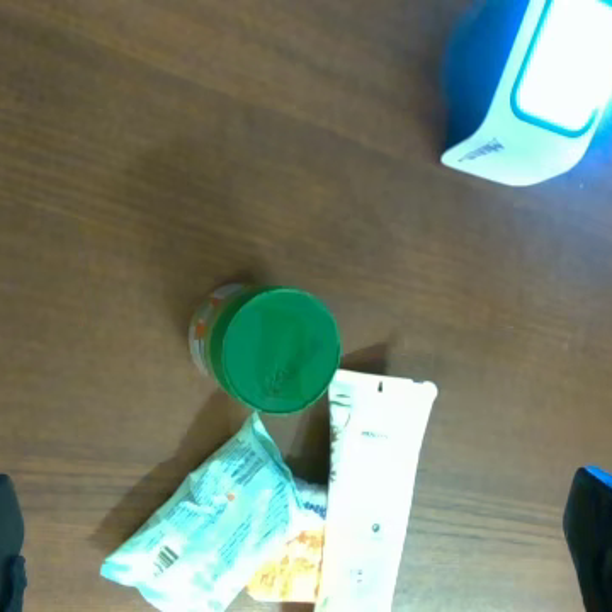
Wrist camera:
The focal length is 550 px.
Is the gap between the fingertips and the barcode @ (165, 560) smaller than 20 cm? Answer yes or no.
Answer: No.
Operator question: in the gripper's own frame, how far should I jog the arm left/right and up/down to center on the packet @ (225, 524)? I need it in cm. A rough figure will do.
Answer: Left: 4 cm; down: 19 cm.
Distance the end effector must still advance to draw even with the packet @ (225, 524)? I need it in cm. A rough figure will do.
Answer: About 17 cm.
